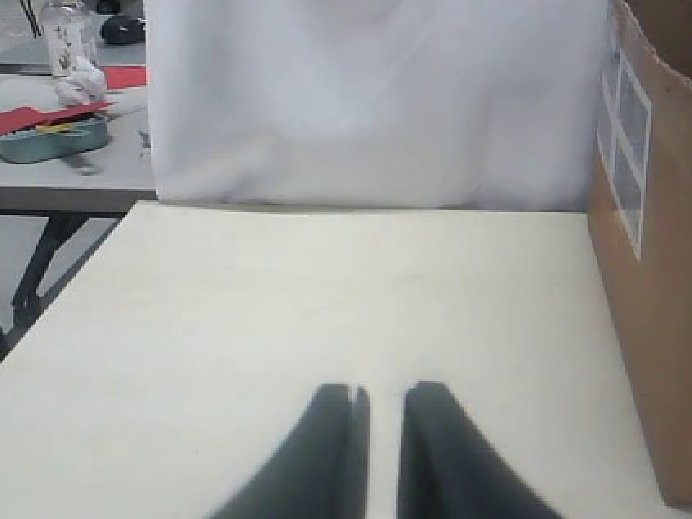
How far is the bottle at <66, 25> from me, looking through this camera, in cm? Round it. Maybe 106 cm.
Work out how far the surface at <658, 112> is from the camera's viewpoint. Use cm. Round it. 39 cm.
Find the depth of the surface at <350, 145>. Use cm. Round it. It's roughly 68 cm from the lens.
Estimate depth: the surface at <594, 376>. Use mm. That's 474 mm.
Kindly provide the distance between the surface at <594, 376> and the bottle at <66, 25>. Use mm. The distance is about 851 mm.
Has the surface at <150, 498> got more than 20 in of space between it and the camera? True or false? False
